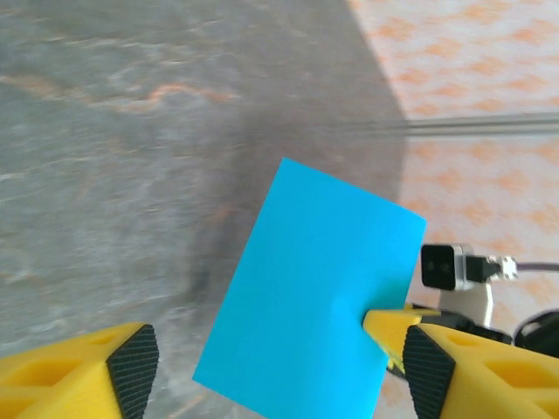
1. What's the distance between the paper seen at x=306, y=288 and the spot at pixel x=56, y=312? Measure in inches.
6.5 in.
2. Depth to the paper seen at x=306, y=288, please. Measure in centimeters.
26.5 cm.
